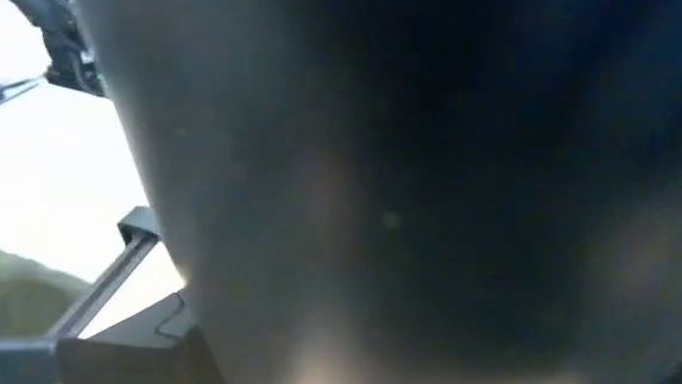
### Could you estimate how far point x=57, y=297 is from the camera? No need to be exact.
About 69 cm from the camera.

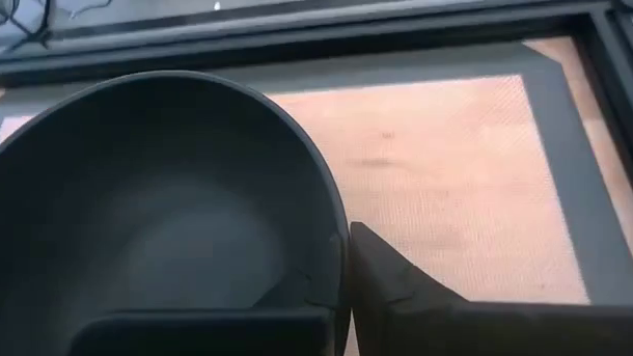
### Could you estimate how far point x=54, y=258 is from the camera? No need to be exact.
About 14 cm from the camera.

